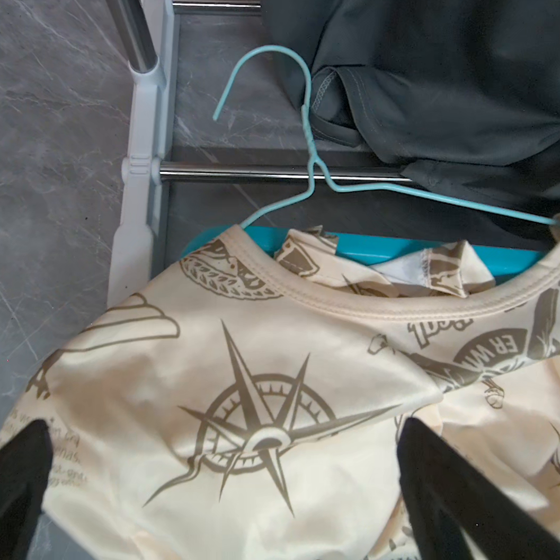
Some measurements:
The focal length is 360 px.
tool tip to the beige printed t-shirt seen at (223,404) along axis: 6.2 centimeters
